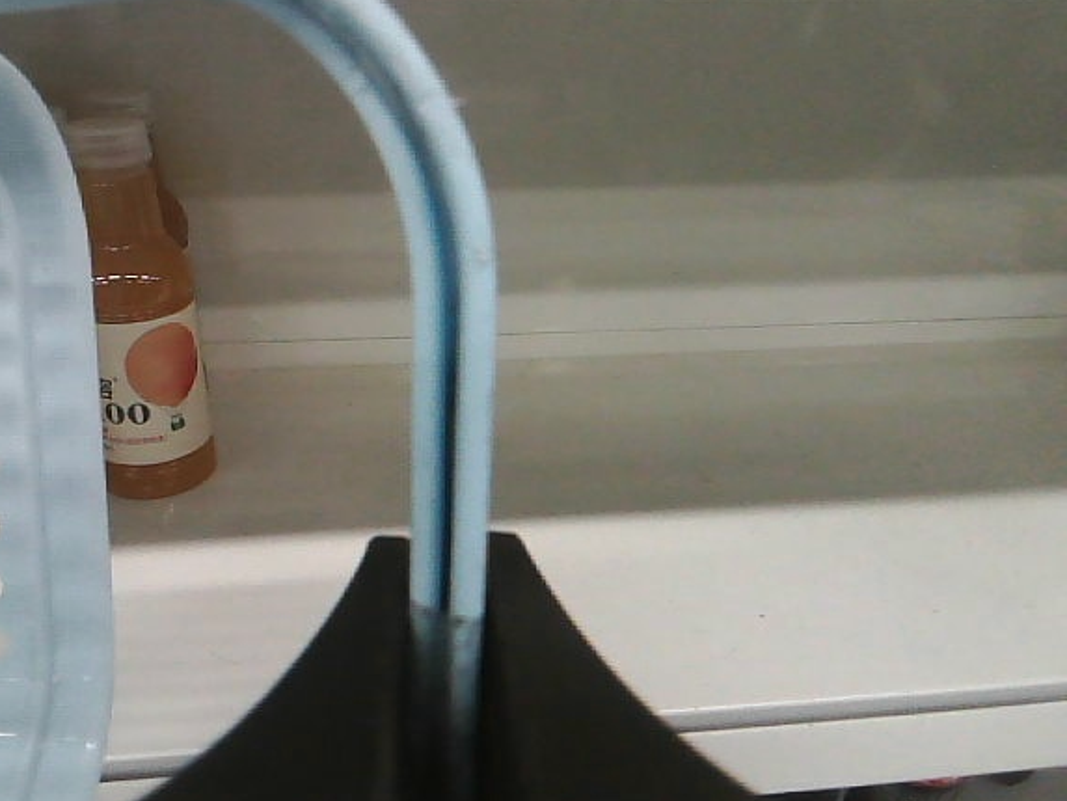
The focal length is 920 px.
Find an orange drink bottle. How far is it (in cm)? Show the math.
Pixel: (135, 323)
Opposite edges: (116, 103), (165, 496)
Size in pixels = sqrt((165 - 116)^2 + (496 - 103)^2) = 396 px
Actual size: about 21.5 cm
Distance from the camera = focal length * actual size / size in pixels = 920 * 21.5 / 396 = 49.9 cm
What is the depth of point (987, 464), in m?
0.534
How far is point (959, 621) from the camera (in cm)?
41.3
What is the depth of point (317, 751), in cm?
7.0
